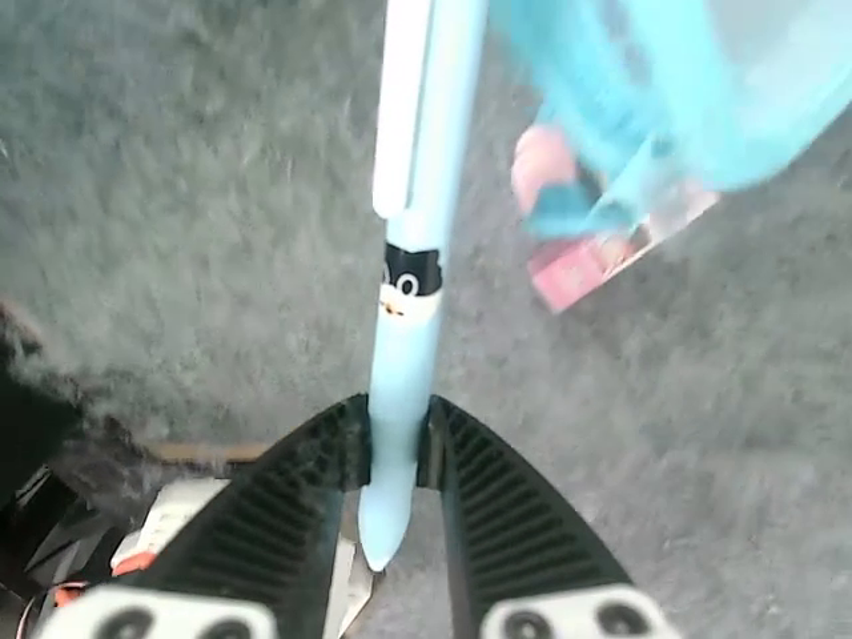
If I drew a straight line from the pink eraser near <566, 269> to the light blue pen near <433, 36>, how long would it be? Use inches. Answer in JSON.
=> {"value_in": 4.4}
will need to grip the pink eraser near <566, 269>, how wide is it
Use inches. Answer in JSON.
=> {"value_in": 0.9}
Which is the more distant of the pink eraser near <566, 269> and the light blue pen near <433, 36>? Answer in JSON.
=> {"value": "pink eraser"}
